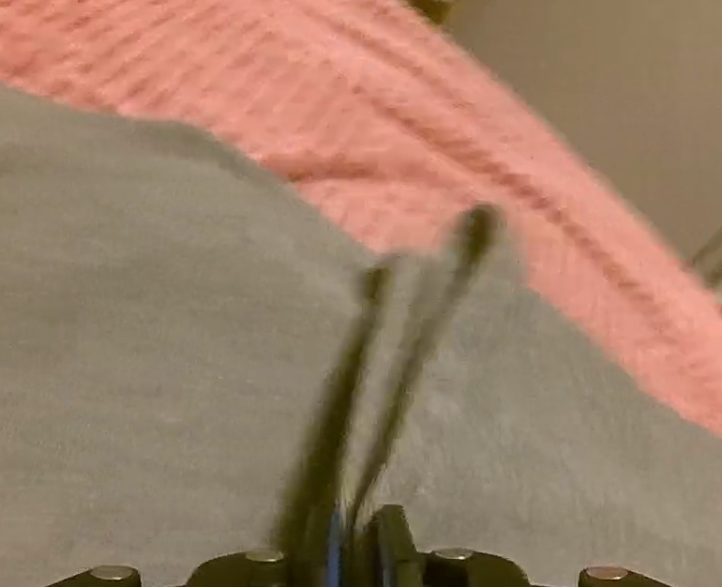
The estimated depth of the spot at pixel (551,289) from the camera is 39.6 centimetres.
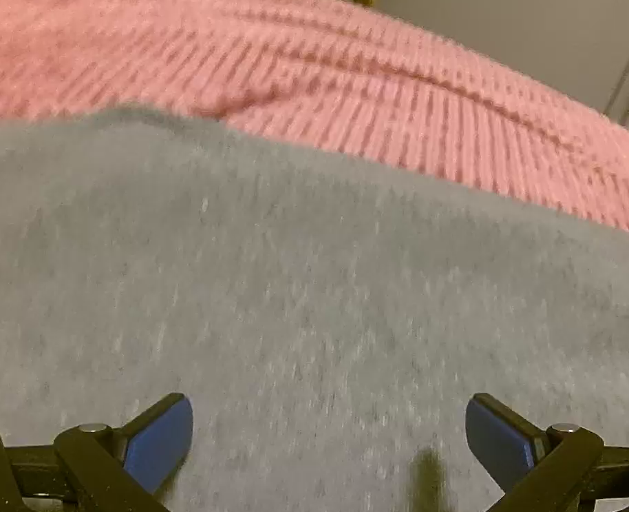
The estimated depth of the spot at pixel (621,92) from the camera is 153.1 centimetres.
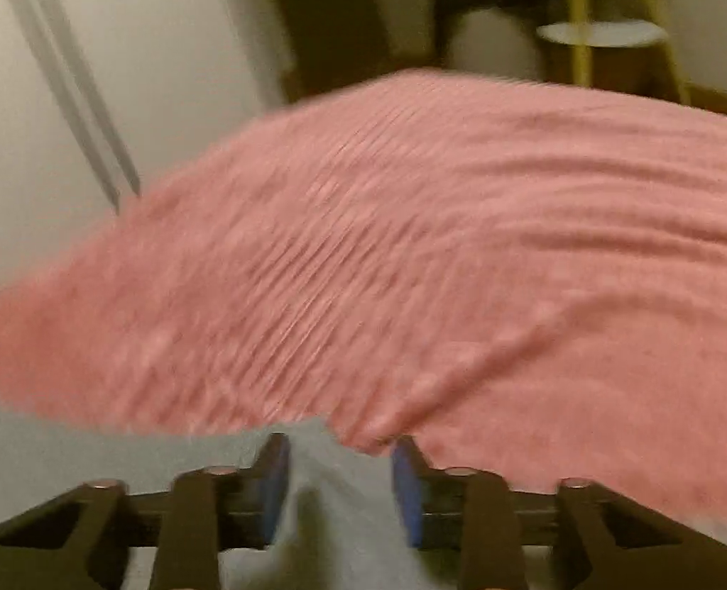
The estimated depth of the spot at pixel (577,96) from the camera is 42.9 centimetres.
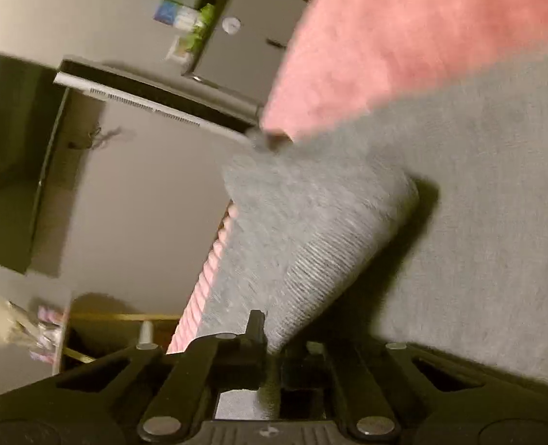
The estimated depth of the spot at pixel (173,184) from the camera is 169.0 centimetres.
